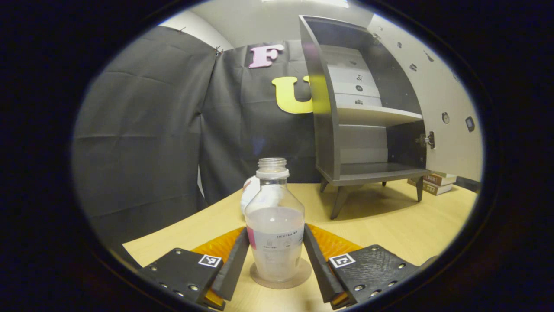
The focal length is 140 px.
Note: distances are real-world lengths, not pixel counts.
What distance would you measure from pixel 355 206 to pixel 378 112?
0.351 meters

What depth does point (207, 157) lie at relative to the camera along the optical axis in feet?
2.816

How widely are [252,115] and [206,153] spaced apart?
1.391 feet

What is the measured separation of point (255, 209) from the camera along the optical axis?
0.120m

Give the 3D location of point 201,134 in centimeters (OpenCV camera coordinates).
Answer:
(-52.6, -19.3, 86.1)

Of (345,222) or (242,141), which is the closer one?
(345,222)

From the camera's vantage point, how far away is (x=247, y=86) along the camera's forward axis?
822 millimetres

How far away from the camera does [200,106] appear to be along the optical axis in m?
0.838

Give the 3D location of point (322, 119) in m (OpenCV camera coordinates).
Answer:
(0.149, -0.142, 0.412)

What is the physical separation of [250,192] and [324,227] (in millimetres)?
231

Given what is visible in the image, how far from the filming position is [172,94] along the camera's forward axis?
1.998 feet

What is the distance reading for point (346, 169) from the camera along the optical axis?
42.0cm

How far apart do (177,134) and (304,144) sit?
0.783 metres

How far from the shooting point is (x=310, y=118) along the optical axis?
2.469ft

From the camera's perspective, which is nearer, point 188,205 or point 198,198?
point 188,205

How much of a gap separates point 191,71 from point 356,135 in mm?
1207

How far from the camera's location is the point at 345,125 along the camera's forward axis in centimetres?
54.2

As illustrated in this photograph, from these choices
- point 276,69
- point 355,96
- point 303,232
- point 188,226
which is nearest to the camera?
point 303,232

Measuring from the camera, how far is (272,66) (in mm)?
805

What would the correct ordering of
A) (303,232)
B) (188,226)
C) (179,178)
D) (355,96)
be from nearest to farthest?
1. (303,232)
2. (188,226)
3. (355,96)
4. (179,178)

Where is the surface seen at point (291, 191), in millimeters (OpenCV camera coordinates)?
(72, 178, 641)

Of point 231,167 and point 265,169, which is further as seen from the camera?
point 231,167

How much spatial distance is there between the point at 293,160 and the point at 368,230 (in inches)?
23.48
